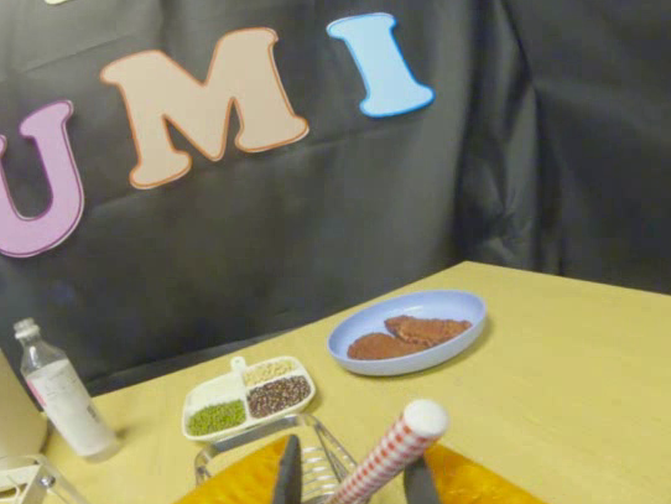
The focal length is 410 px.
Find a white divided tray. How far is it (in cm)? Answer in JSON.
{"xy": [242, 383], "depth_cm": 48.6}
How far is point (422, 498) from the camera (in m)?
0.10
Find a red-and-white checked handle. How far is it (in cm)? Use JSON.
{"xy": [419, 426], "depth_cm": 9.8}
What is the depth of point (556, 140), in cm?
86.4
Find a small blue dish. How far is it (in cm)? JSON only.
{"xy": [446, 302], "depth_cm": 55.0}
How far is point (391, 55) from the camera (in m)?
0.77
